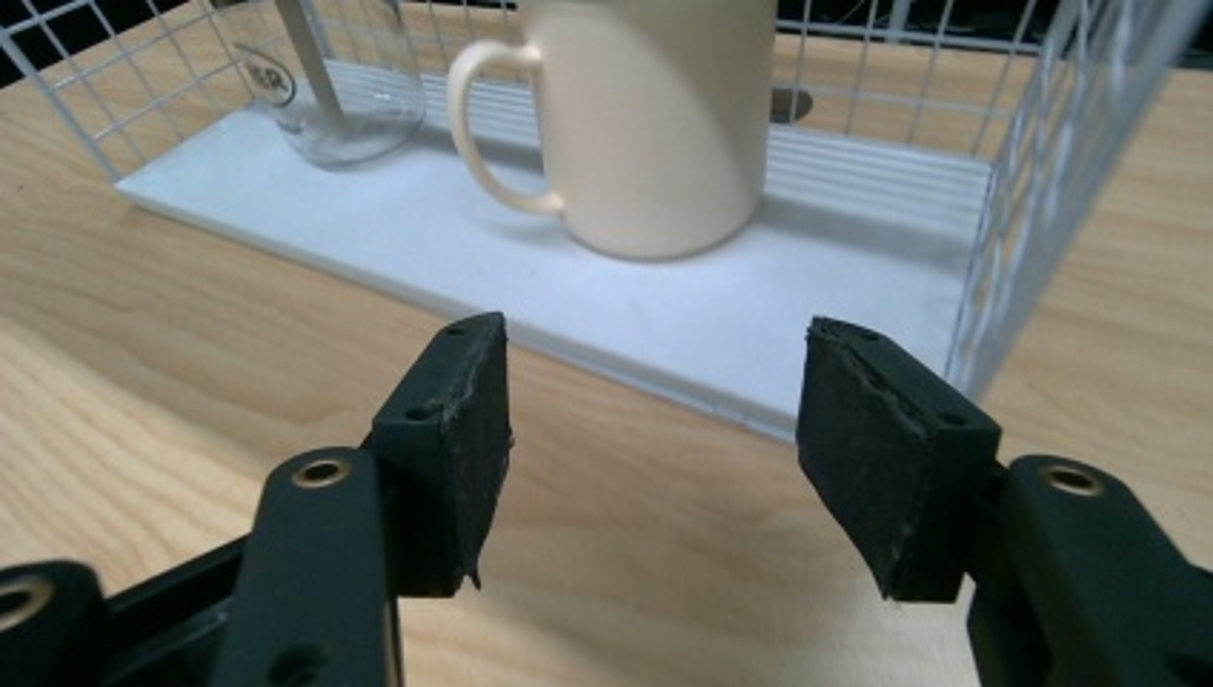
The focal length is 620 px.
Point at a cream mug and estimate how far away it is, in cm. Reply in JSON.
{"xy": [650, 67], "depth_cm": 18.0}
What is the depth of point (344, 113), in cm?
27.4
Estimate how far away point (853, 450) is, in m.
0.086
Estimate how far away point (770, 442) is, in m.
0.194
